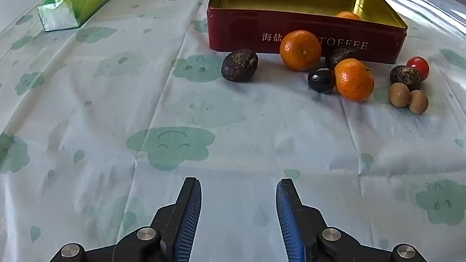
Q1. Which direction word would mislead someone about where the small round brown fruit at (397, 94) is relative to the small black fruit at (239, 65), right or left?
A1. left

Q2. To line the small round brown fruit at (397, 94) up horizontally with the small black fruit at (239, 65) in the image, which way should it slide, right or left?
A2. left

